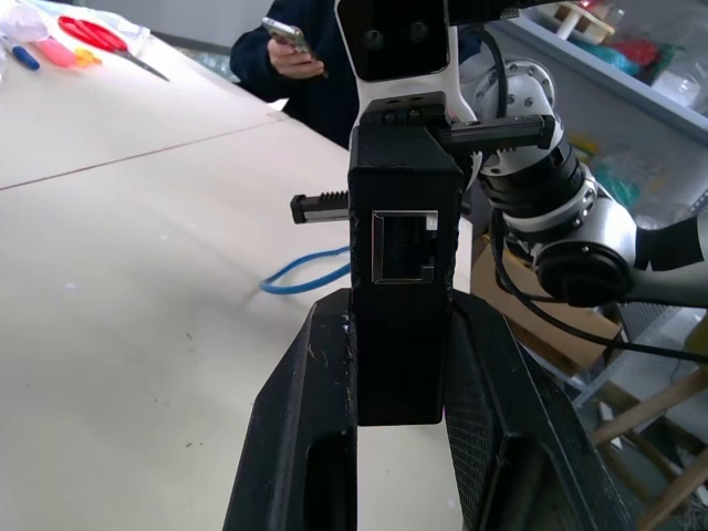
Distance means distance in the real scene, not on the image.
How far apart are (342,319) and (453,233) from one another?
0.088 feet

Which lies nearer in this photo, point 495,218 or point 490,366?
point 490,366

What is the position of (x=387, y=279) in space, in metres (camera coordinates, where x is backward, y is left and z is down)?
(-0.086, -0.007, 0.002)

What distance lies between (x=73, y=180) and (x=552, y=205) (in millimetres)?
355

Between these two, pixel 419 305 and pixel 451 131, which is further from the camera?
pixel 451 131

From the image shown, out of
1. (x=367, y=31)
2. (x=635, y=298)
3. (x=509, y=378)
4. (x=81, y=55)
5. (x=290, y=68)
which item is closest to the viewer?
(x=509, y=378)

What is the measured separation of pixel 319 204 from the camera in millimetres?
202

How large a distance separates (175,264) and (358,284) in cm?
26.1

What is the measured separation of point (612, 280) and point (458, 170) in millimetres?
262

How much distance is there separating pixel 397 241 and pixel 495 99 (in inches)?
8.48

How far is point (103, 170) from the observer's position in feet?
1.203

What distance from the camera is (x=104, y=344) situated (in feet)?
0.773

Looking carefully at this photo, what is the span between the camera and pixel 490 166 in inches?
11.18

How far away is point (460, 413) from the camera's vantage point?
3.04 inches

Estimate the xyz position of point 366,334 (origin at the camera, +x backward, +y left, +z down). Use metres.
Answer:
(-0.087, -0.003, 0.013)

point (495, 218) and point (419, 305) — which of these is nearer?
point (419, 305)

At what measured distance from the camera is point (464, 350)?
7.7 cm

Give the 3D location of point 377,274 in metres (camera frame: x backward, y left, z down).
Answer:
(-0.086, -0.005, 0.001)

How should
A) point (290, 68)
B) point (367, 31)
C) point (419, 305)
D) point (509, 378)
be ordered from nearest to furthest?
point (509, 378), point (419, 305), point (367, 31), point (290, 68)

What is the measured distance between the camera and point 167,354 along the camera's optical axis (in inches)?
9.84

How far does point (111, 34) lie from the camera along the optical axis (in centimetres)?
64.1

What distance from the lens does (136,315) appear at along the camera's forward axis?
26.1 cm
